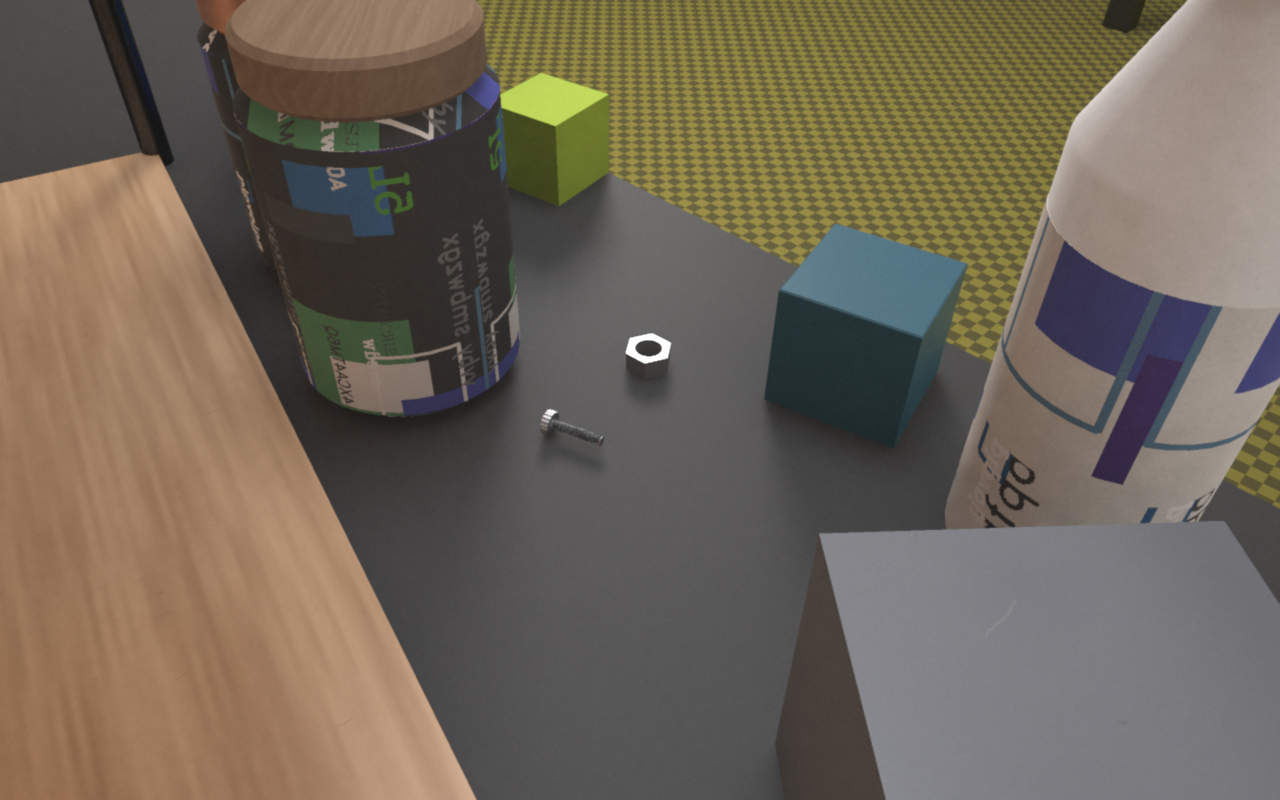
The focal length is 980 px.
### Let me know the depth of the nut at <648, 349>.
Somewhere near 0.311 m.

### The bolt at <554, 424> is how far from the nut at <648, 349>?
Best guess: 0.046 m.

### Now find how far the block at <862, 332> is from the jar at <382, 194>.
Straight line: 0.129 m.

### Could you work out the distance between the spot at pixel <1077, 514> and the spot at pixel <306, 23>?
Approximately 0.210 m.

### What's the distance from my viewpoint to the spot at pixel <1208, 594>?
Estimated at 0.159 m.

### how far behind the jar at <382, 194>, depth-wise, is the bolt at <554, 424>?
My estimate is 0.047 m.

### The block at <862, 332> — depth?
0.265 m.

